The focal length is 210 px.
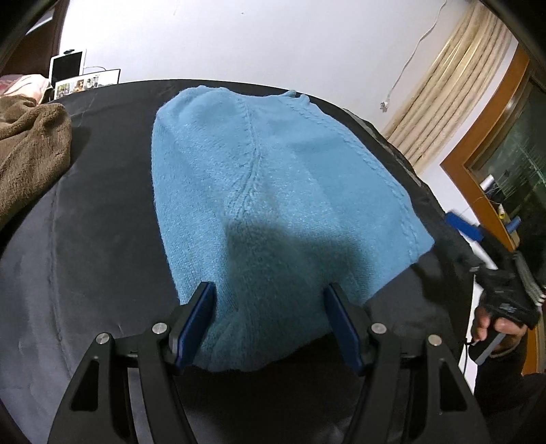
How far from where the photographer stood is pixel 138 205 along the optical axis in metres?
0.144

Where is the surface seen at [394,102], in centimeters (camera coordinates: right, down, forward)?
(82.4, -84.6, 98.7)

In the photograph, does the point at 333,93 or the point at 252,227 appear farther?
the point at 333,93

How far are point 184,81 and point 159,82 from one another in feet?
0.171

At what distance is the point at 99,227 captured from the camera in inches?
4.74

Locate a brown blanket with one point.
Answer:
[31, 147]

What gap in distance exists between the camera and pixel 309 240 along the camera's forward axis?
122mm

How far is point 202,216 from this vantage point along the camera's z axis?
0.128m

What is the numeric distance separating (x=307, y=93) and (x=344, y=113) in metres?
0.483

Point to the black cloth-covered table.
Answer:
[85,256]

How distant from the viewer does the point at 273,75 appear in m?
0.784

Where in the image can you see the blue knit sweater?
[273,205]

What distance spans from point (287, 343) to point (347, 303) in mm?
45

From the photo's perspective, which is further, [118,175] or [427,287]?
[427,287]

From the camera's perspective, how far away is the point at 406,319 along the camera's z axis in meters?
0.170

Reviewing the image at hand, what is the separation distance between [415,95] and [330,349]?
1.402 metres

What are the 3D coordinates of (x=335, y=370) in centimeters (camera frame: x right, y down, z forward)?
(4.9, 10.3, 12.4)

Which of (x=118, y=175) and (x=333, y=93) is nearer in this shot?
(x=118, y=175)

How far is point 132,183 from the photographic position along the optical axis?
0.152 metres

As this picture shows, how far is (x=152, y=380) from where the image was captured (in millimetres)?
45
